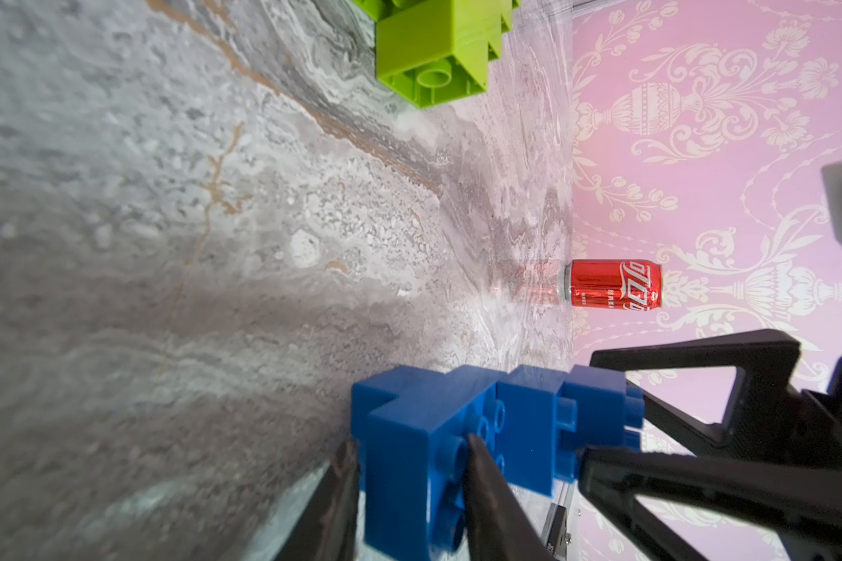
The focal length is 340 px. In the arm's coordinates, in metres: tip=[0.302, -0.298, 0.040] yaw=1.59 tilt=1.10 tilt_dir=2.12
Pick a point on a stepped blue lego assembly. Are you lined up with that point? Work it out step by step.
Stepped blue lego assembly: pixel (536, 413)
Where the gripper would land if it went straight down: (412, 453)
Gap right in the picture ≈ 0.036 m
Gap up in the picture ≈ 0.002 m
Picture right, in the arm's axes = (cos(yaw), sin(yaw)) = (cos(1.59), sin(1.59)) = (-0.019, 1.000)
Picture up, in the arm's axes = (-sin(yaw), cos(yaw)) = (-1.000, -0.019)
Move = gap right × picture right + gap up × picture up = 0.036 × (-0.019, 1.000) + 0.002 × (-1.000, -0.019) = (-0.003, 0.036) m
New position = tip + move = (0.302, -0.298) + (-0.003, 0.036) = (0.299, -0.262) m
Length of the move = √((-0.003)² + 0.036²) = 0.036 m
Lined up (within 0.02 m)? 0.036 ≥ 0.02, so no
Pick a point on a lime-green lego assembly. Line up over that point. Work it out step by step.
Lime-green lego assembly: pixel (440, 5)
Where the gripper would land if it went straight down: (412, 453)
Gap right in the picture ≈ 0.017 m
Gap up in the picture ≈ 0.126 m
Picture right, in the arm's axes = (cos(yaw), sin(yaw)) = (cos(1.59), sin(1.59)) = (-0.019, 1.000)
Picture up, in the arm's axes = (-sin(yaw), cos(yaw)) = (-1.000, -0.019)
Move = gap right × picture right + gap up × picture up = 0.017 × (-0.019, 1.000) + 0.126 × (-1.000, -0.019) = (-0.126, 0.015) m
New position = tip + move = (0.302, -0.298) + (-0.126, 0.015) = (0.176, -0.283) m
Length of the move = √((-0.126)² + 0.015²) = 0.127 m
Lined up before the move (within 0.02 m)? 0.127 ≥ 0.02, so no
